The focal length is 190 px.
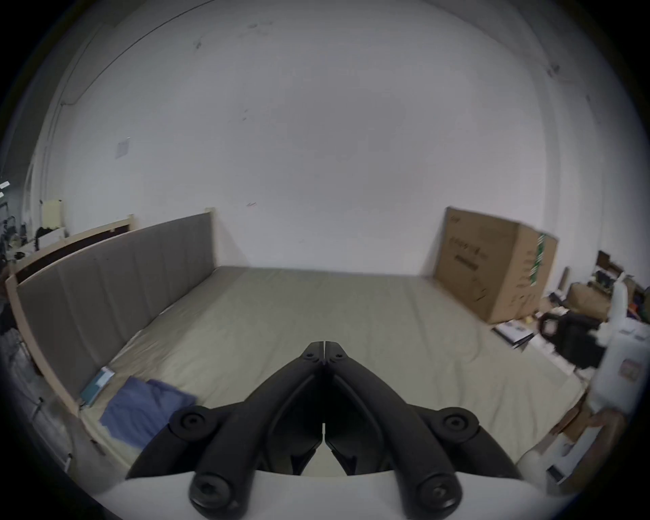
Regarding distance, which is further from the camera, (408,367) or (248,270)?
(248,270)

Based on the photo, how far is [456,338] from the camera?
0.61 meters

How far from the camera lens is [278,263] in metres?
1.22

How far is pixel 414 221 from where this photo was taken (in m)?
1.14

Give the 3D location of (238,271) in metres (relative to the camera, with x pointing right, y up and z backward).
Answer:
(-0.542, -0.066, -1.120)

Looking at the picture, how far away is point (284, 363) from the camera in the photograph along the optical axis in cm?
50.1

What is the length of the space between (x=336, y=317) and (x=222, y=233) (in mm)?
918

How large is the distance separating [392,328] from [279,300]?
498 mm

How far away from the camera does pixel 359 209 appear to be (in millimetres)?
1118

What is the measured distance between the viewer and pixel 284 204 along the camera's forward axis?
110.3 centimetres

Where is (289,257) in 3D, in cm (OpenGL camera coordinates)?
(-22.6, 2.3, -120.6)

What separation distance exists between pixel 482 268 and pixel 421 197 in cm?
57.7

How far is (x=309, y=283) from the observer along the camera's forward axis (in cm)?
103.6

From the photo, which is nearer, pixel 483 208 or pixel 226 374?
pixel 226 374

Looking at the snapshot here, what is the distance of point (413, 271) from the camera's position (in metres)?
1.25

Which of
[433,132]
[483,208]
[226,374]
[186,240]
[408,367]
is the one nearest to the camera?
[226,374]

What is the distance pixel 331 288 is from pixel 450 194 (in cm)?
100.9

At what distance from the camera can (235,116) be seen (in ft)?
2.96

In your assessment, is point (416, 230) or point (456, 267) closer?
point (456, 267)

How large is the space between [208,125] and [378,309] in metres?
1.50

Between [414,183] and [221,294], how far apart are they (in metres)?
1.26

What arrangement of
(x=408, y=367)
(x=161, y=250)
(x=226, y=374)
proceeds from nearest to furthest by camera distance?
(x=226, y=374), (x=408, y=367), (x=161, y=250)

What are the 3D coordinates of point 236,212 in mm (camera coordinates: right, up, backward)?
(-562, 303, -1108)
